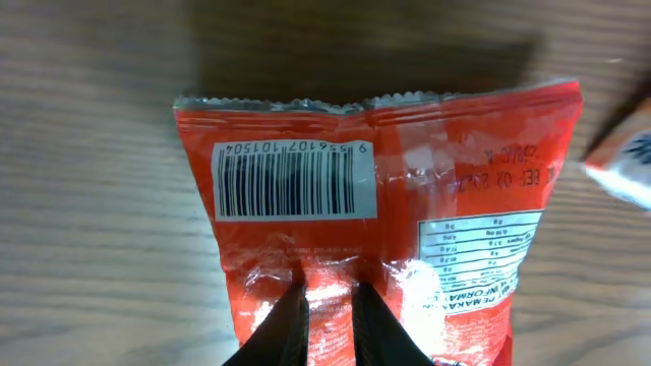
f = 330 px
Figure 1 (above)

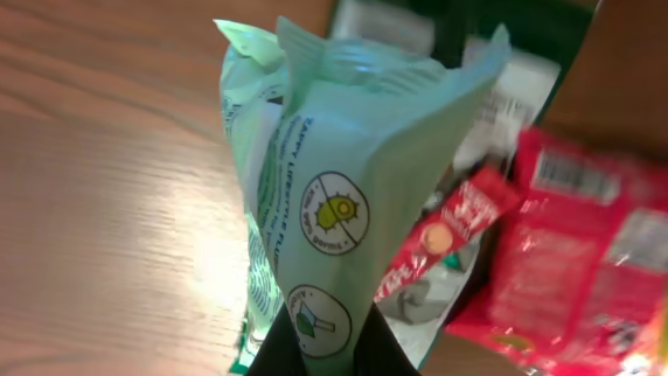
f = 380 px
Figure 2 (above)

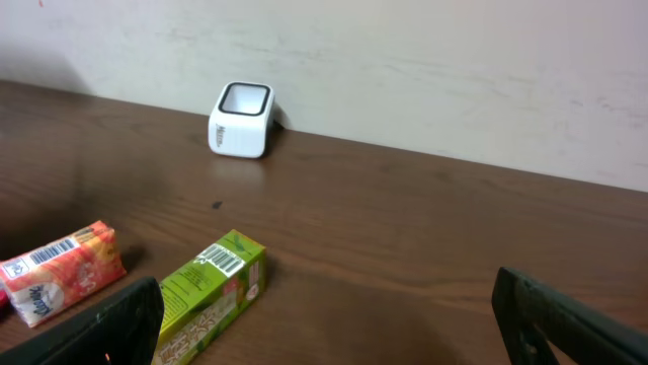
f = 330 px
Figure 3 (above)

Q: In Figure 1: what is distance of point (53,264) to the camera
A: About 0.117 m.
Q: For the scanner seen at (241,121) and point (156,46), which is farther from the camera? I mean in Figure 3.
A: Point (156,46).
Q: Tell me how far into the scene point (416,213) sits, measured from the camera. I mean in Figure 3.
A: About 0.422 m.
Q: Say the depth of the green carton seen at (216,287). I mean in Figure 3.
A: About 0.223 m.
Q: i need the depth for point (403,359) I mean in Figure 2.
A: About 0.063 m.
